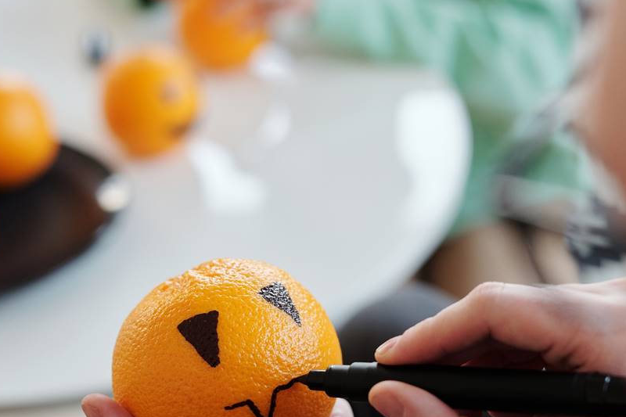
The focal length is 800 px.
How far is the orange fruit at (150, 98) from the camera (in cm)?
68.2
